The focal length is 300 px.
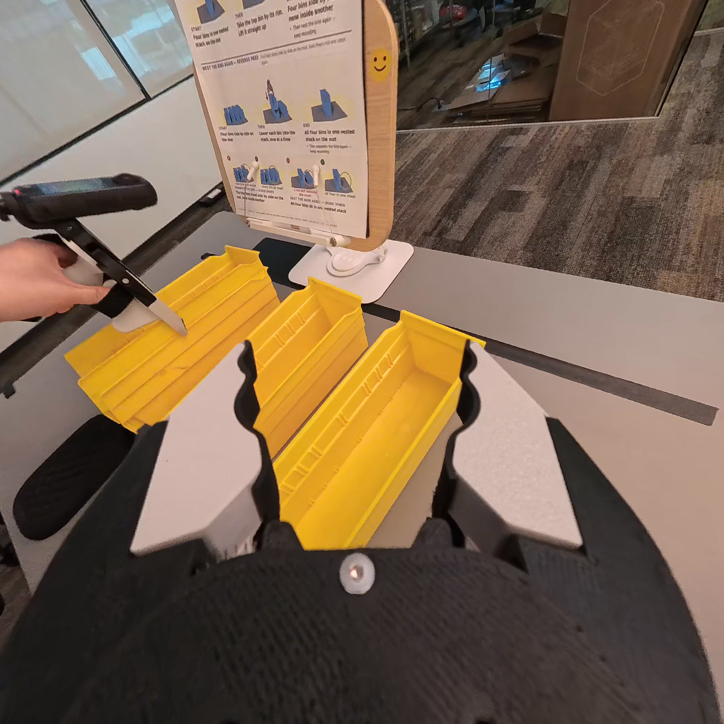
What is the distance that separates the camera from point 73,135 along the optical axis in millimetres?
2133

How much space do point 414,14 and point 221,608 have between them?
524.8cm

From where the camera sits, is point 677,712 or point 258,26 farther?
point 258,26

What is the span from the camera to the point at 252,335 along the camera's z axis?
407 millimetres

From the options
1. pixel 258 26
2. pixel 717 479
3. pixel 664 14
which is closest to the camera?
pixel 717 479

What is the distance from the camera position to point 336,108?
1.096 ft

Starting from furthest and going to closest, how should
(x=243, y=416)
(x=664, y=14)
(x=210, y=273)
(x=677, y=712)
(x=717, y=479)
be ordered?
1. (x=664, y=14)
2. (x=210, y=273)
3. (x=717, y=479)
4. (x=243, y=416)
5. (x=677, y=712)

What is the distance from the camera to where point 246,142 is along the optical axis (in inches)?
17.35

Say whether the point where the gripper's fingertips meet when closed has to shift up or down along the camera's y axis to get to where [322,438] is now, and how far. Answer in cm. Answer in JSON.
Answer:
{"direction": "down", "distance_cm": 9.8}

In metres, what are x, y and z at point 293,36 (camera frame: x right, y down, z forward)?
(-0.072, -0.344, 0.321)

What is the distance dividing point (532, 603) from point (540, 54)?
3.38m

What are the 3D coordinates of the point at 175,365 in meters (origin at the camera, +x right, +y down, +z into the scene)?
(-0.258, 0.004, 0.421)

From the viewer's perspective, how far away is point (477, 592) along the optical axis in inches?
1.89

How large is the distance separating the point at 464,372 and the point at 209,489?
3.74 inches

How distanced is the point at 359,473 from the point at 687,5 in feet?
8.65

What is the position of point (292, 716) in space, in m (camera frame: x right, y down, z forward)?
(-0.009, 0.043, 0.037)

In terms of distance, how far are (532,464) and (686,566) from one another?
0.34 metres

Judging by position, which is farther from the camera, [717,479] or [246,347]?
[717,479]

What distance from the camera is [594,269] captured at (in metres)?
1.31

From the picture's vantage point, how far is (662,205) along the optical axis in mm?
1411

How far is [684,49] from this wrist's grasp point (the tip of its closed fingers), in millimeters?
2694

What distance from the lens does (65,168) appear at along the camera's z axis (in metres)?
2.11

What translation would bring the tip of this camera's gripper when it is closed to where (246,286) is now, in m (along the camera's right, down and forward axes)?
(-0.176, -0.102, 0.311)

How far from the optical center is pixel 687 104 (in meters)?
1.79

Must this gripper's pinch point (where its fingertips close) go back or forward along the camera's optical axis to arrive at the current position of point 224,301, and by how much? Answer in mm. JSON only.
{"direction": "forward", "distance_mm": 291}

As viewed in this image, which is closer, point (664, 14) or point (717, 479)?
point (717, 479)

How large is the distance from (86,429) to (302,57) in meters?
0.62
